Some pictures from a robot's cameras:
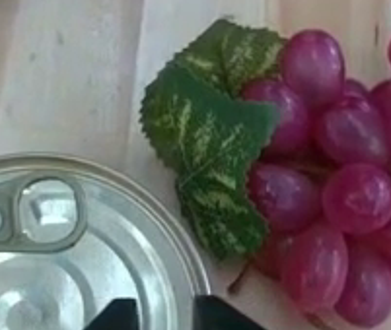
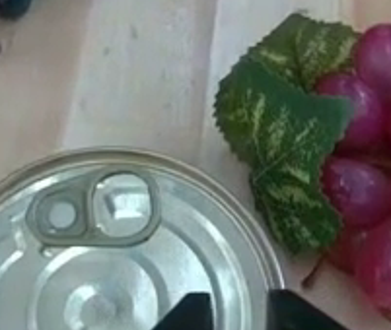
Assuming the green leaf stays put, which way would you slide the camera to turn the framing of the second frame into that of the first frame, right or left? right
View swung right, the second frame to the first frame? yes
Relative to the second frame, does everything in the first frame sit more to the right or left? left
